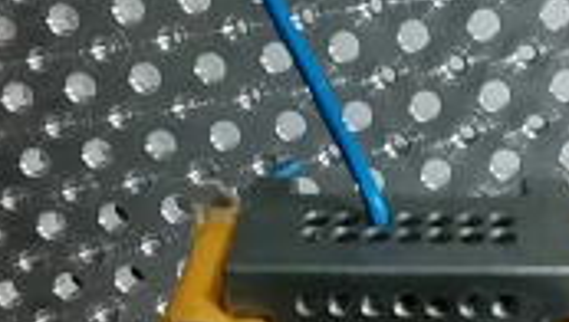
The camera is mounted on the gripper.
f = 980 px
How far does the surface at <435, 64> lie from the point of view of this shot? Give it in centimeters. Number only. 27.6
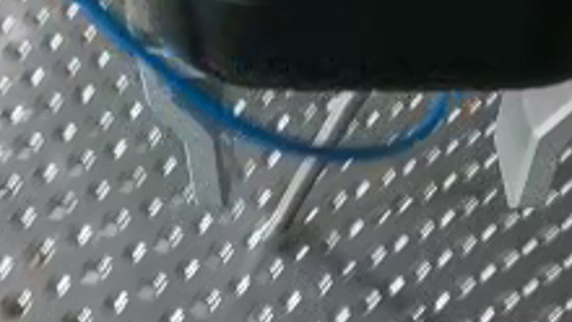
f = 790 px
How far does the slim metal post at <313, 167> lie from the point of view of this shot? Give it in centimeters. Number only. 28.0
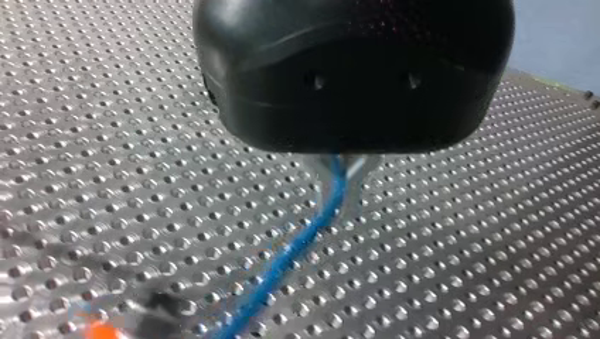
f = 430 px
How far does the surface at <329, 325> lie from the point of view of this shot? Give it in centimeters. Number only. 25.0
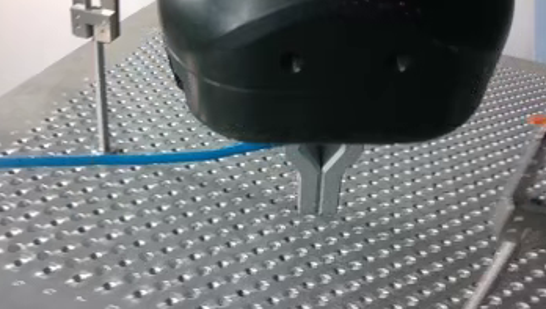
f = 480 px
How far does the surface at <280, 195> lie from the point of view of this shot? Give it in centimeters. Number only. 39.8
